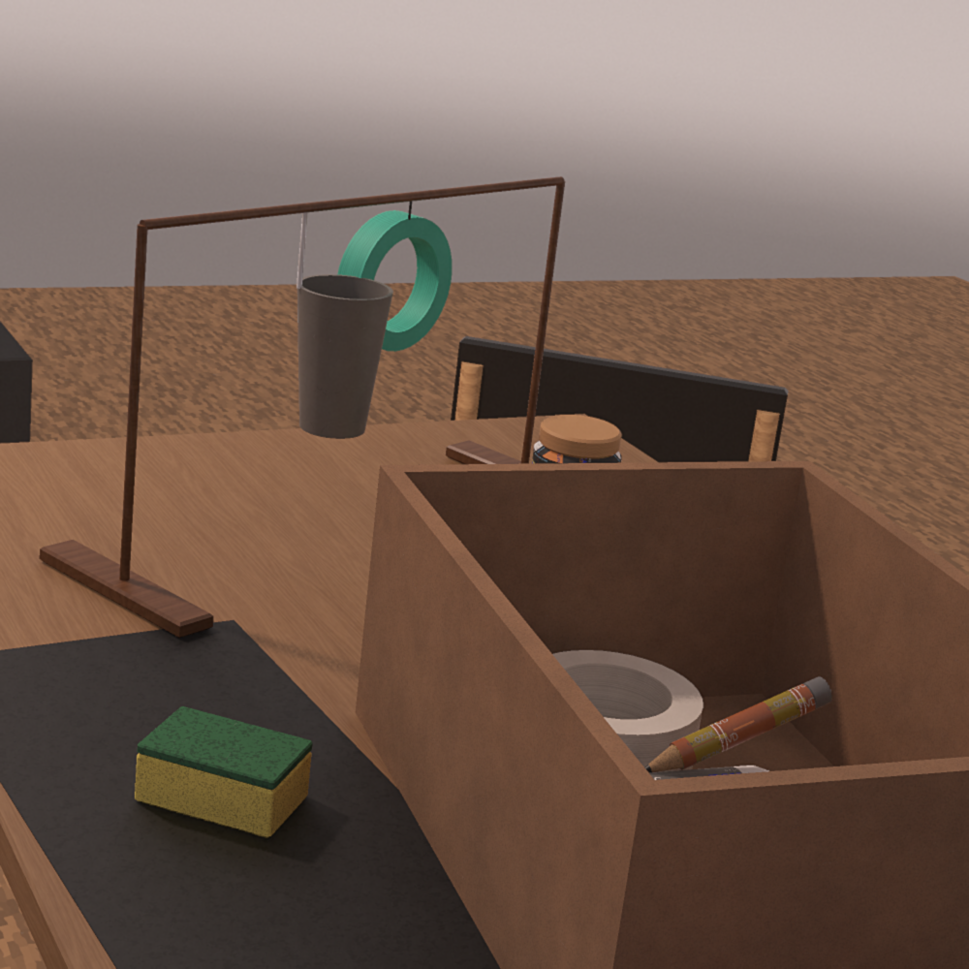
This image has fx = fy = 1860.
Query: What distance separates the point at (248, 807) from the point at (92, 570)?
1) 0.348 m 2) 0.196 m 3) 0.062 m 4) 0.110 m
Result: 1
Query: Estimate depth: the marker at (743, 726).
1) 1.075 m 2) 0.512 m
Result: 1
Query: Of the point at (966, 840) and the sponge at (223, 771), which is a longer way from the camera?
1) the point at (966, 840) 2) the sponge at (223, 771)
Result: 2
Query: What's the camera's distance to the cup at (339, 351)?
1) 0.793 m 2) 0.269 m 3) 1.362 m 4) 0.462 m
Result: 3
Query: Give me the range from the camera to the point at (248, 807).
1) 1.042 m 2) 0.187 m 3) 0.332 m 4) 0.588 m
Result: 1
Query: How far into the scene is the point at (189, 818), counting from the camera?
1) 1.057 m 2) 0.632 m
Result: 1
